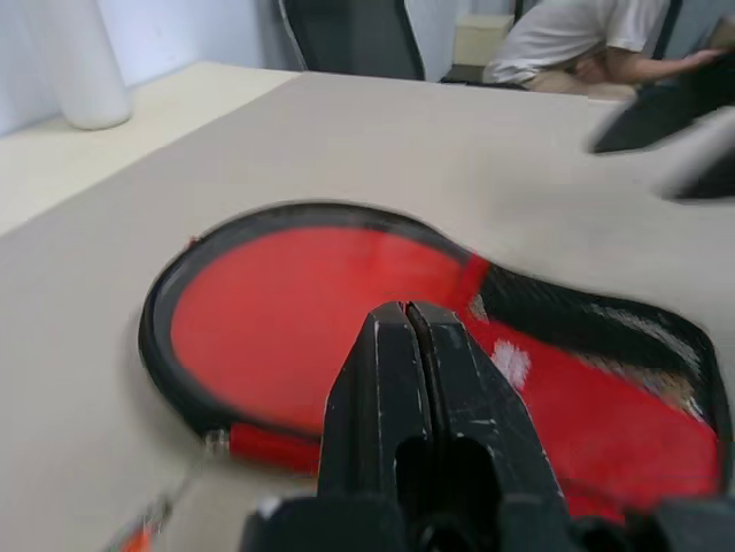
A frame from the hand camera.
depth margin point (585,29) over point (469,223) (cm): 95.1
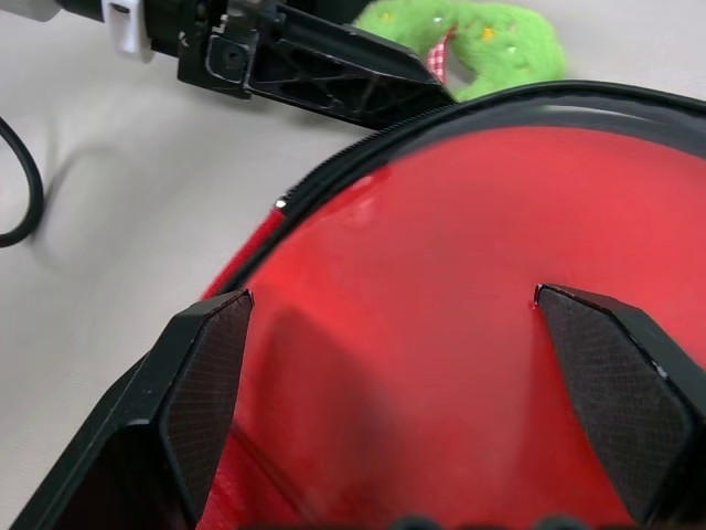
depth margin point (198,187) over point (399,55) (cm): 3.8
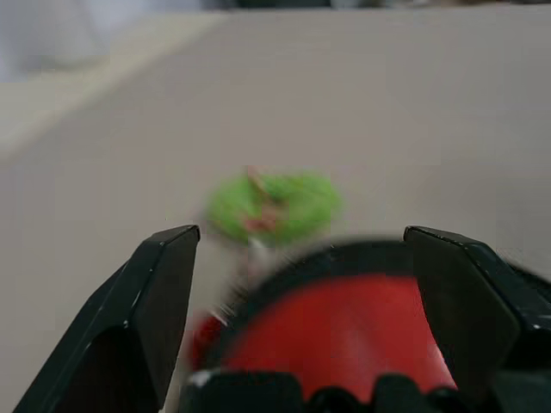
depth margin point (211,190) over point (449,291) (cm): 15.9
